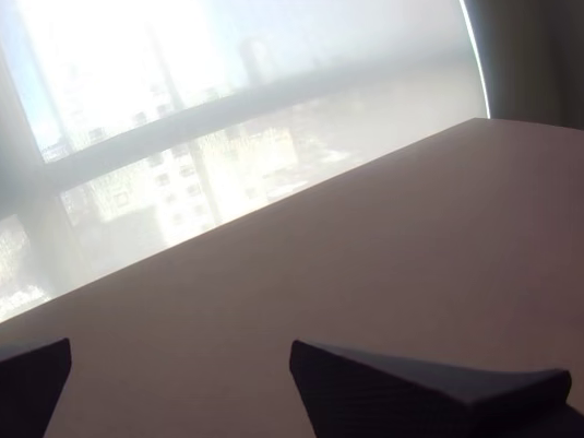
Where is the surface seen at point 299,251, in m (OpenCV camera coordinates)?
(0.008, 0.034, 0.399)

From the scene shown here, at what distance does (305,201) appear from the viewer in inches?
20.86

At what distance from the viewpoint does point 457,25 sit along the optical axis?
3.299ft

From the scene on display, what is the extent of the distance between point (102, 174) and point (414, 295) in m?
0.529

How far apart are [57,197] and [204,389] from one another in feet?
1.586

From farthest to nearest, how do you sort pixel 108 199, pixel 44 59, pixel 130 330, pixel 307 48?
pixel 307 48 > pixel 108 199 > pixel 44 59 > pixel 130 330

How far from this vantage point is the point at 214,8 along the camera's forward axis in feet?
2.029

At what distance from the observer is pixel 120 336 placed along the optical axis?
30.9 centimetres

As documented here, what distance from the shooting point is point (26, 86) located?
1.563ft

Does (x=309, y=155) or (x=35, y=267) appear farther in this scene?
(x=309, y=155)

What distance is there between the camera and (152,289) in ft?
1.251

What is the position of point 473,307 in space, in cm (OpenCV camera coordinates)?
(14.4, 6.1, 26.1)

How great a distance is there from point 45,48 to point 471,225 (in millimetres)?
656

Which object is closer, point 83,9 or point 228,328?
point 228,328

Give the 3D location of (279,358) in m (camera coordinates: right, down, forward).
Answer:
(-0.005, 0.098, 0.255)

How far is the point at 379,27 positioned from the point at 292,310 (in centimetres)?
79.1

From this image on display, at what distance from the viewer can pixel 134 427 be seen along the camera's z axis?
8.11 inches

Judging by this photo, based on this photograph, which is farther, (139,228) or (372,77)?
(372,77)

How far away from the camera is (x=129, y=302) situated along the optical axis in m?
0.365

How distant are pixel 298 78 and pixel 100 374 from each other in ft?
2.174

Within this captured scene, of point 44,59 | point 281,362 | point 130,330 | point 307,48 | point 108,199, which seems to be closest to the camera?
point 281,362

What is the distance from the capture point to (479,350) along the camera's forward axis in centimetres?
22.2

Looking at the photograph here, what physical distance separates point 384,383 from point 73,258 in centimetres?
64.9
